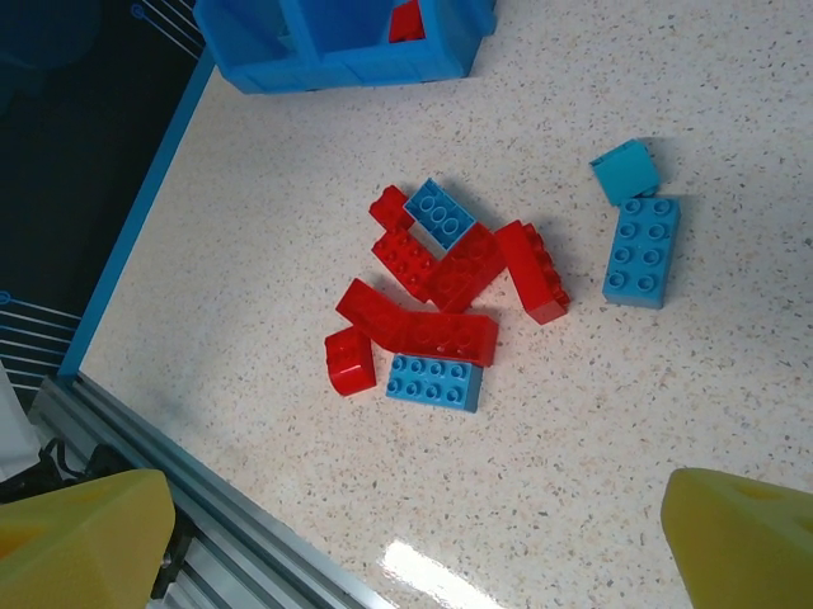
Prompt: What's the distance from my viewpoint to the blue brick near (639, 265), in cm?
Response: ~29.1 centimetres.

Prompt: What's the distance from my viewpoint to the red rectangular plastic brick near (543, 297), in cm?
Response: ~30.4 centimetres.

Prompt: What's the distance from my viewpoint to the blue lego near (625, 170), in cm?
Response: ~30.6 centimetres.

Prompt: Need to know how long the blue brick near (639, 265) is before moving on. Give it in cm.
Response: ~6.6 centimetres.

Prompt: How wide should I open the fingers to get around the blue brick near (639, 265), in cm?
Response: ~3.3 centimetres.

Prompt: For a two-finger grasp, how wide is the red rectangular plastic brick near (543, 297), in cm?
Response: ~2.7 centimetres.

